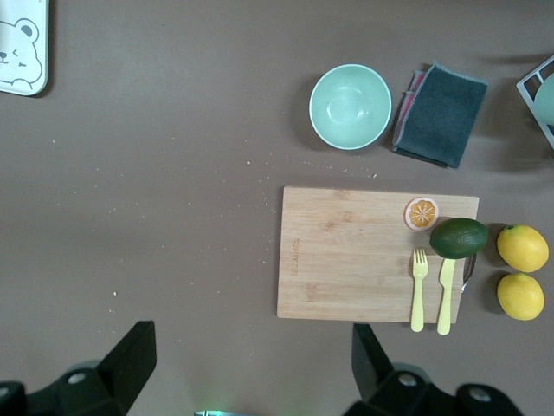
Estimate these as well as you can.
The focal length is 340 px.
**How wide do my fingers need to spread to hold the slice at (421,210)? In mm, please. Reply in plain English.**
The real-world width of the slice at (421,210) is close to 57 mm.

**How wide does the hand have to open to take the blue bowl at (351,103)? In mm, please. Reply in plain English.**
Side to side, the width of the blue bowl at (351,103) is about 118 mm.

